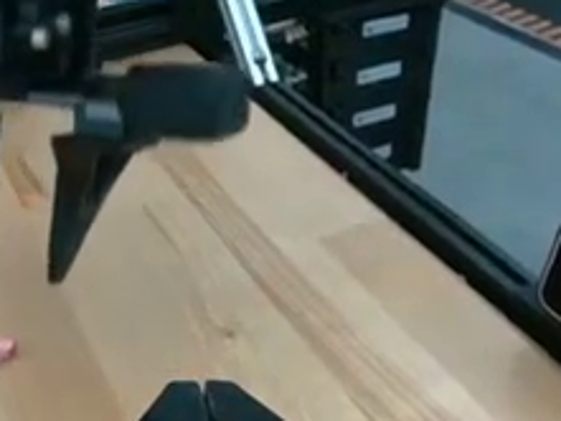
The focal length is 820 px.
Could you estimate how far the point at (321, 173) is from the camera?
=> 53.4 cm
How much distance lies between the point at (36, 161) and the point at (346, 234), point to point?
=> 21.8 cm
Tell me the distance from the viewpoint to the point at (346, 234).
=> 47.6 cm
